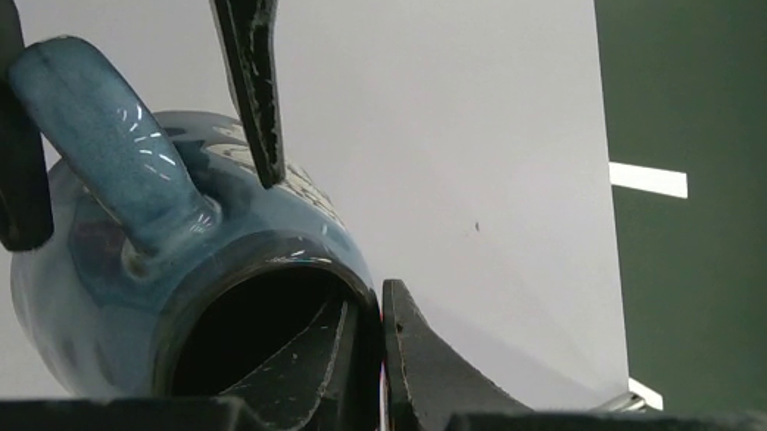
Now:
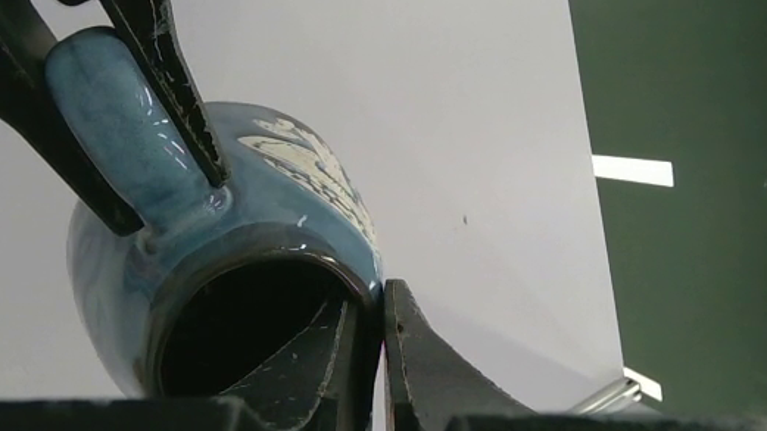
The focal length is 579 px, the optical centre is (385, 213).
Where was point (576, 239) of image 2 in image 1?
[588, 248]
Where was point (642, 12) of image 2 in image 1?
[667, 20]
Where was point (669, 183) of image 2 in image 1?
[683, 194]
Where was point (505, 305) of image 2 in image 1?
[513, 311]
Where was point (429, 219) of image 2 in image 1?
[440, 222]
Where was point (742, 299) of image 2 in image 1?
[752, 316]
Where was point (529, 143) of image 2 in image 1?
[546, 149]
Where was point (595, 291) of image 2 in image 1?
[604, 302]
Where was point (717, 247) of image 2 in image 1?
[729, 263]
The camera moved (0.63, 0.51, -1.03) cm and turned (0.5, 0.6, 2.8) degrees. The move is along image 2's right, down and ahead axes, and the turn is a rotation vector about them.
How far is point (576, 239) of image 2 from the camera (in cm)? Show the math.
Match in image 1: (588, 248)
Lens distortion: small
Corrected for the turn = (588, 248) rotated by (-0.5, -0.6, -2.8) degrees = (583, 243)
Shift in x = 583 - 576 = 7 px, too small to triangulate
Depth by eye ≈ 81.0 cm
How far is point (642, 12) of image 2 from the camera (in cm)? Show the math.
Match in image 1: (667, 20)
Lens distortion: small
Corrected for the turn = (667, 20) rotated by (-0.5, -0.6, -2.8) degrees = (649, 13)
Shift in x = 649 - 642 = 7 px, too small to triangulate
Depth by eye ≈ 89.9 cm
